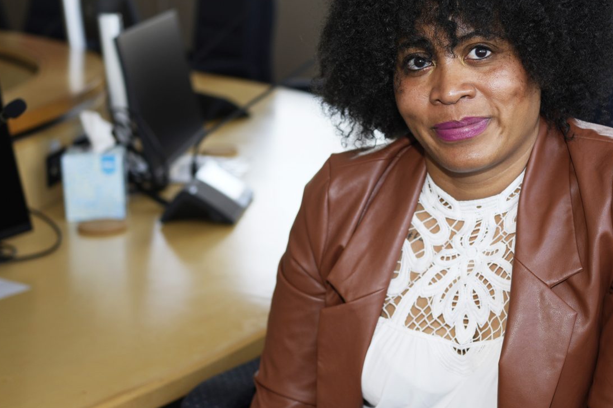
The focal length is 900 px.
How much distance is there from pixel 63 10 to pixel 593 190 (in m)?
3.97

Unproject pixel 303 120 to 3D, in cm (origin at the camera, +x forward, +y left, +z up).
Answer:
(291, 1, 27)

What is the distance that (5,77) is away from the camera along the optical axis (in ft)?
12.0

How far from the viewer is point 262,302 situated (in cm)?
153

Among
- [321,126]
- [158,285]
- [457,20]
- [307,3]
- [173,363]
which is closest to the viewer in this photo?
[457,20]

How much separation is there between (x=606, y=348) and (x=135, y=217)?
3.98 feet

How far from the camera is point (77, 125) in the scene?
233 cm

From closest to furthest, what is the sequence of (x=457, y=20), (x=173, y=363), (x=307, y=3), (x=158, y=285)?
1. (x=457, y=20)
2. (x=173, y=363)
3. (x=158, y=285)
4. (x=307, y=3)

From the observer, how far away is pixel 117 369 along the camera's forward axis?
1294 millimetres

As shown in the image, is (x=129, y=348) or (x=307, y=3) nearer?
(x=129, y=348)

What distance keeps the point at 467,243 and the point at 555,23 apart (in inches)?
11.6

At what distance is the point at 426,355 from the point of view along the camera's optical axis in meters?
1.12

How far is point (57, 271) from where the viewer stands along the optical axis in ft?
5.48

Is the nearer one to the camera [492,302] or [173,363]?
[492,302]

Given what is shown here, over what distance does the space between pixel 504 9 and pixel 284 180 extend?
123 centimetres

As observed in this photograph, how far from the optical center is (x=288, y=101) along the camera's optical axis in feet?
10.6

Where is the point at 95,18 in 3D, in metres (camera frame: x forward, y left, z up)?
(3.16, 0.73, 0.64)

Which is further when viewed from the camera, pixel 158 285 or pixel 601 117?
pixel 158 285

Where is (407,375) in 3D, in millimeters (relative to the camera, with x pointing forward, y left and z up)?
(1125, -127, -218)

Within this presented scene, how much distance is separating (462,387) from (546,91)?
385 mm

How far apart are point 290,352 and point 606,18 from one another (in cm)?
60

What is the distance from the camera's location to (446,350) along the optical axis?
3.64 ft

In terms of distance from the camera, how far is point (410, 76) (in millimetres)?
1139
